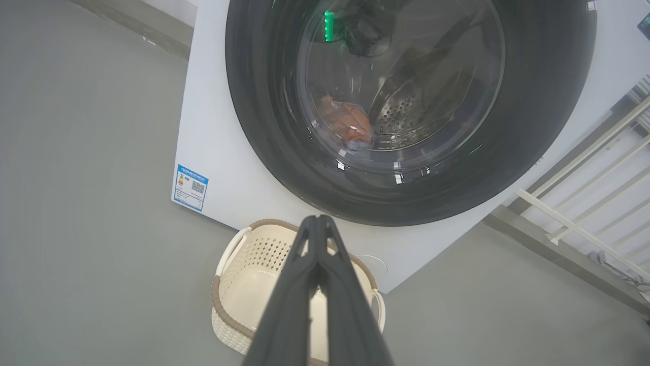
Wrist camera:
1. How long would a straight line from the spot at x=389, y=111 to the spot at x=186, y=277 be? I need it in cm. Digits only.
51.1
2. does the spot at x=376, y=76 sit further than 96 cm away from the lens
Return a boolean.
False
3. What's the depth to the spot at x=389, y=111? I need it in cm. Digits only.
47.0
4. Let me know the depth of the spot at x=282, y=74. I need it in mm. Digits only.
377
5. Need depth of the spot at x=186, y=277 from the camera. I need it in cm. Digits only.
48.3
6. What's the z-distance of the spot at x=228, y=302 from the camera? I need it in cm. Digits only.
48.9
